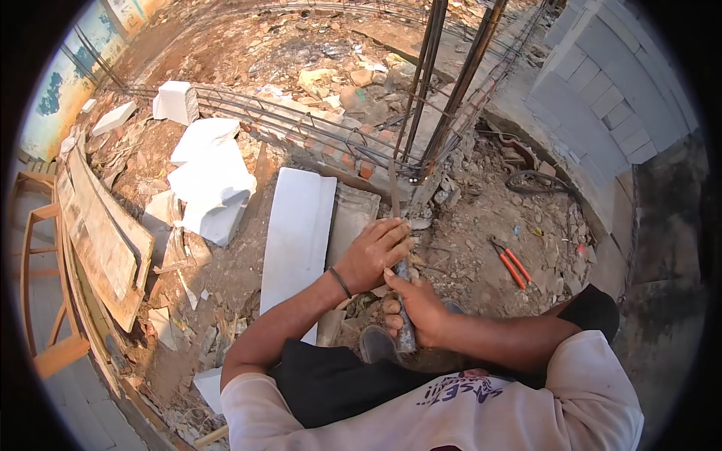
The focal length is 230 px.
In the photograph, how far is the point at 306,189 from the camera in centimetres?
72.1

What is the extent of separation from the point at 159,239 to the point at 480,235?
1182 millimetres

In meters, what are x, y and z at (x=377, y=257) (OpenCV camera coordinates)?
(0.020, 0.039, 0.352)

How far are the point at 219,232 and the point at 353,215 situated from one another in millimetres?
454

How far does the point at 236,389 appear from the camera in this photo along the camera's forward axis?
0.21 meters

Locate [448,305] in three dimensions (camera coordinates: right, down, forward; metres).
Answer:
(0.248, 0.217, 0.626)

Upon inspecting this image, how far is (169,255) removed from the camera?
0.64 meters

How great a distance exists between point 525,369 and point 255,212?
0.88m

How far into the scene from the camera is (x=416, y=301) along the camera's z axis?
297 mm

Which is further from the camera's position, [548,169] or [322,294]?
[548,169]

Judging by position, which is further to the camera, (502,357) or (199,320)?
(199,320)

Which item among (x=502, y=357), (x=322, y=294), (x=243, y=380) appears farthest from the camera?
(x=322, y=294)

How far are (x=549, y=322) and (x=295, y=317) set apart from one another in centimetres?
39.9

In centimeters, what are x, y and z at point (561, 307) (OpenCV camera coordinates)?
(43.3, 16.7, 34.9)

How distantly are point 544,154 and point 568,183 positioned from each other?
0.19 metres

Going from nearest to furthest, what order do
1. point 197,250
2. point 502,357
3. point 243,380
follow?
1. point 243,380
2. point 502,357
3. point 197,250

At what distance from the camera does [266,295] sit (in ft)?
2.21

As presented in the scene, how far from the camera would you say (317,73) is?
0.85 metres

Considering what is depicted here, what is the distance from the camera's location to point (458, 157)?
2.760 ft

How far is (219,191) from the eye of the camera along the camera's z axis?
602mm

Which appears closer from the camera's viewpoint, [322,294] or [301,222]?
[322,294]

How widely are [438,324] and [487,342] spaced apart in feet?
0.27

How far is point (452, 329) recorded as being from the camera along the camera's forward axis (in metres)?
0.28
